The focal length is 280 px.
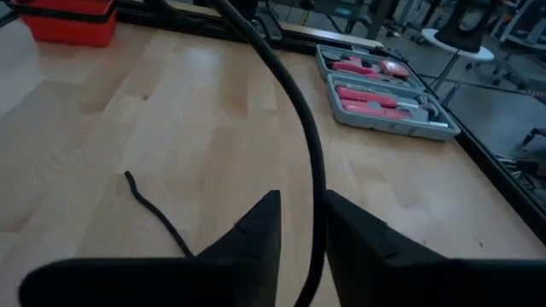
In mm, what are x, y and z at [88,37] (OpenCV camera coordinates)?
(-279, -176, 409)

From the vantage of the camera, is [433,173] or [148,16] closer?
[433,173]

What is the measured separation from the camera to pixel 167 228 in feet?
0.755

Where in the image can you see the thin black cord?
(315,162)

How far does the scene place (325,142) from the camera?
0.364m

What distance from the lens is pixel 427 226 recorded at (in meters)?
0.292

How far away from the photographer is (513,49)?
10.003 feet

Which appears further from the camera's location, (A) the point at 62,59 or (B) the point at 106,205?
(A) the point at 62,59

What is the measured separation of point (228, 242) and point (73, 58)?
0.452 metres

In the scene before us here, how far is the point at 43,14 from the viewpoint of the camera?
0.378 m

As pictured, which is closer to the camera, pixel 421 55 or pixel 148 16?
pixel 148 16

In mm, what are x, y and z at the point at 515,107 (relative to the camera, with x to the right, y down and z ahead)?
(2342, -458, 2674)

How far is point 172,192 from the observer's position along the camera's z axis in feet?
0.846

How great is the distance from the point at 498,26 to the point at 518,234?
4.045 metres

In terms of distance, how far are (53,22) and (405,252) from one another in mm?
517

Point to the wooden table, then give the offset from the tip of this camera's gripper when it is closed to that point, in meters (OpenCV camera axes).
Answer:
(102,110), offset (-0.212, -0.070, 0.212)

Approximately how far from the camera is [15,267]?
186 mm

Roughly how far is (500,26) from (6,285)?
4.397 meters

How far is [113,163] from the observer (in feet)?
0.880
